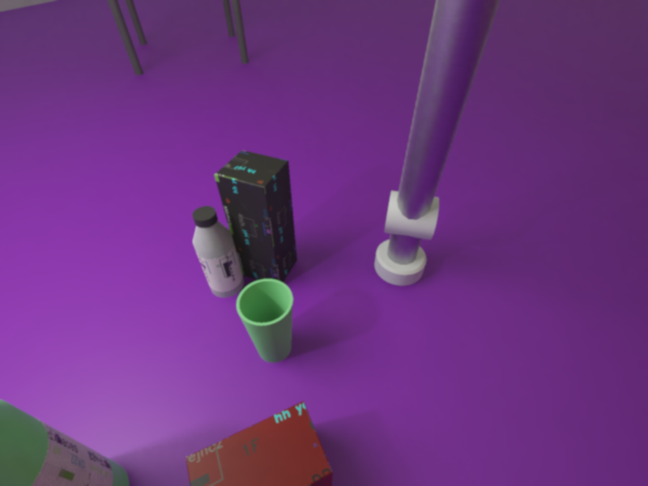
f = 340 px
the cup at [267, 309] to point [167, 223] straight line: 13.1 inches.
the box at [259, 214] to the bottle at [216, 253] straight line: 3.3 inches.
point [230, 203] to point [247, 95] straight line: 30.2 inches.
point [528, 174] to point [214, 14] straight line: 73.2 inches.
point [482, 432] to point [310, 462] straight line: 8.6 inches.
